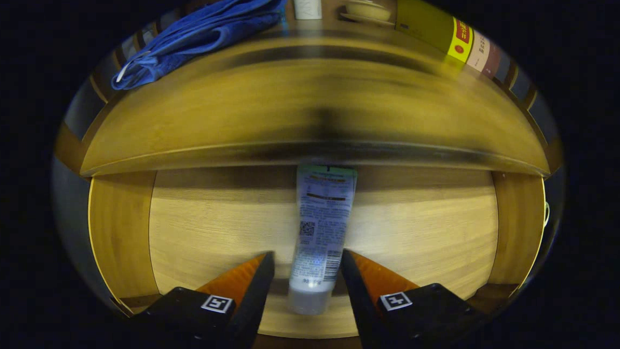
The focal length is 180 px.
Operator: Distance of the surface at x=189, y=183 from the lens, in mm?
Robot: 167 millimetres
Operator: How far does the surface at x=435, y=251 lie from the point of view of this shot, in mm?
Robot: 136 millimetres
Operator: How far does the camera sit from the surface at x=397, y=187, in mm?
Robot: 157 millimetres
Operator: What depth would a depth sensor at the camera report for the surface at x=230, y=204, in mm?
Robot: 158 millimetres
